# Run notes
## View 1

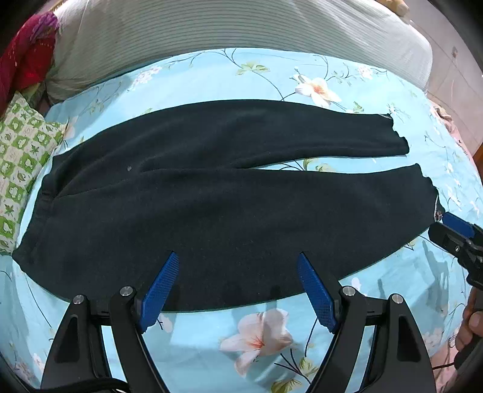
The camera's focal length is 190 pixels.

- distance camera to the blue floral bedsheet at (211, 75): 32.4 centimetres
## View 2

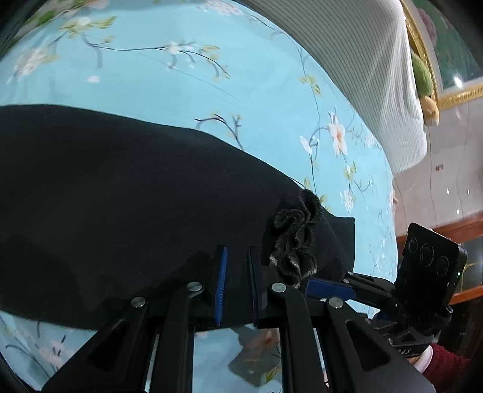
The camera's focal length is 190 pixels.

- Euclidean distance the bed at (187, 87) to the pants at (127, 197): 13.7 centimetres
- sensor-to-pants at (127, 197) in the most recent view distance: 11.1 centimetres
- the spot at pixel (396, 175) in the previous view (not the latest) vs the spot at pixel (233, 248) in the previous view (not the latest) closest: The spot at pixel (233, 248) in the previous view (not the latest)
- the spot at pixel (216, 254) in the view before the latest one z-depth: 19.3 centimetres
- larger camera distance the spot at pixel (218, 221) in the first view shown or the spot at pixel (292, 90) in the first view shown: The spot at pixel (292, 90) in the first view shown
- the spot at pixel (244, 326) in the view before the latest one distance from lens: 16.0 centimetres
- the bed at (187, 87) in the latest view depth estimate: 17.2 centimetres
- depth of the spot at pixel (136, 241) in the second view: 11.5 centimetres
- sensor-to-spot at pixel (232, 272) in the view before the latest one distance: 18.4 centimetres
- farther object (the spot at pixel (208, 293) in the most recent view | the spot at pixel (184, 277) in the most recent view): The spot at pixel (184, 277) in the most recent view
